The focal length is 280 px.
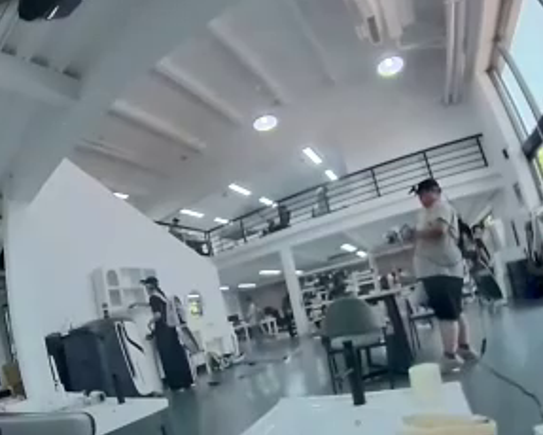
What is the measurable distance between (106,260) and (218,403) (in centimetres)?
263.5

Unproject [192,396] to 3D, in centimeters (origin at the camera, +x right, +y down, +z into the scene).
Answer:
(-100.7, 210.4, 292.8)

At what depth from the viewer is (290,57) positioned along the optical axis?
6437mm

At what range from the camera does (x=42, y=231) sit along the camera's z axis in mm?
2850

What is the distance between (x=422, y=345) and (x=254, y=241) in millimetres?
5313

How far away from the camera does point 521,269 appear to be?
4.229 meters

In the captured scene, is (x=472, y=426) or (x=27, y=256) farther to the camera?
(x=27, y=256)

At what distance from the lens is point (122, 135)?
7.482 m

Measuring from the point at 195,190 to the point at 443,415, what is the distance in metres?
9.088

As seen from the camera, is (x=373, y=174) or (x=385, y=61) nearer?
(x=385, y=61)

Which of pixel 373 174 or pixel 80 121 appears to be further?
pixel 373 174

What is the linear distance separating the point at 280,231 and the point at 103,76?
5.913m

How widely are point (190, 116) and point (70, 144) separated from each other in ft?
19.791

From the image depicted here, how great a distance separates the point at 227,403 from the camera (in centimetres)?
241.5

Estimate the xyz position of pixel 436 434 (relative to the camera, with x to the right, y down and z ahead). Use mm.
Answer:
(345, 422, 416)

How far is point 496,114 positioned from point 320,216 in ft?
14.277

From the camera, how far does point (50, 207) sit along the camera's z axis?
10.307ft

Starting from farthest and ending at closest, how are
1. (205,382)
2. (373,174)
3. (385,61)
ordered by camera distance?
(373,174) → (385,61) → (205,382)

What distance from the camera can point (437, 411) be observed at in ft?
1.712

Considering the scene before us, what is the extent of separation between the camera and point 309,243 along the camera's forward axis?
23.595 feet

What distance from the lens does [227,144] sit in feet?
28.676

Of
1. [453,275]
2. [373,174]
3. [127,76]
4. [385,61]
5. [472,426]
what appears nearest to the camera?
[472,426]

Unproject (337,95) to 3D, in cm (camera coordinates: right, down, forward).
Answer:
(166.0, -321.9, 745.7)
